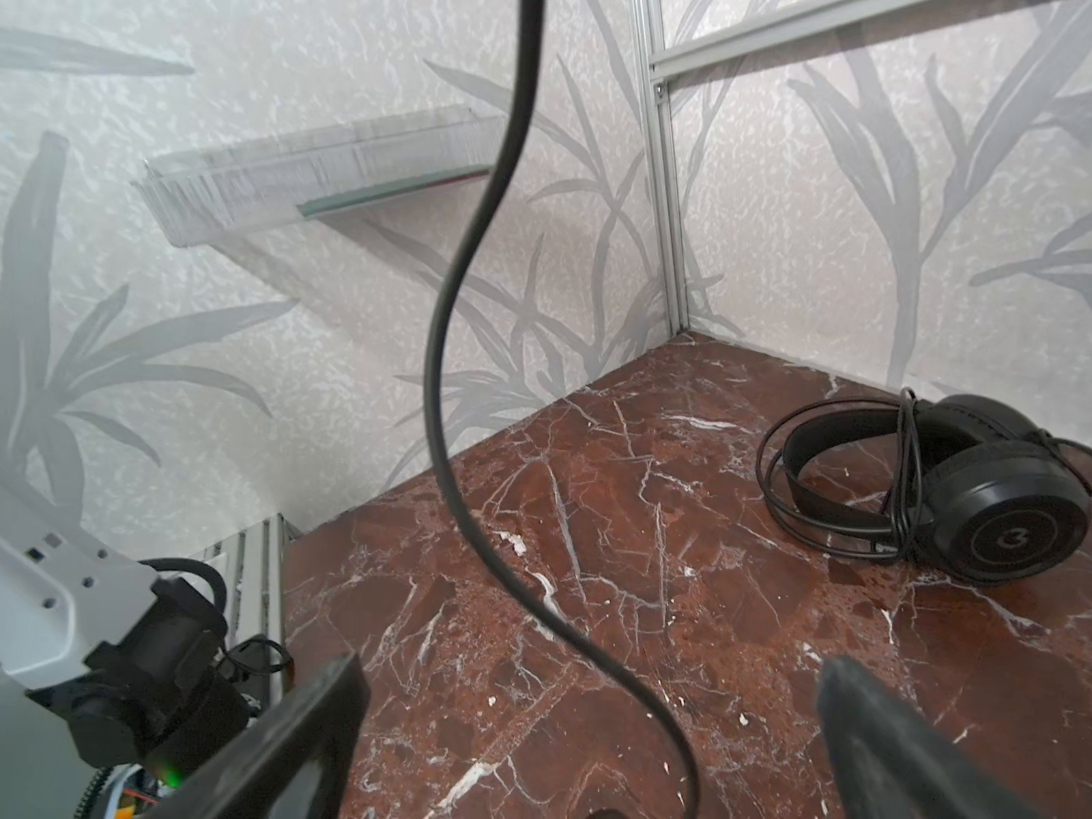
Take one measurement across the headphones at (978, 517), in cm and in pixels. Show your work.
True size ≈ 13.5 cm
Edge pixels: (966, 580), (1002, 403)
Size in pixels = √((1002 − 966)² + (580 − 403)²) = 181 px
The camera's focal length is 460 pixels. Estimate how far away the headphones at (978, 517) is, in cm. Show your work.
Depth = focal length × true size / size in pixels = 460 × 13.5 / 181 = 34.3 cm
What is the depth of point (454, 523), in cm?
55.2
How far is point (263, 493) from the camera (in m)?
0.632
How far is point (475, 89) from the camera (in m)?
0.609
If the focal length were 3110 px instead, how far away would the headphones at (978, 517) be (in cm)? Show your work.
Depth = focal length × true size / size in pixels = 3110 × 13.5 / 181 = 232.0 cm
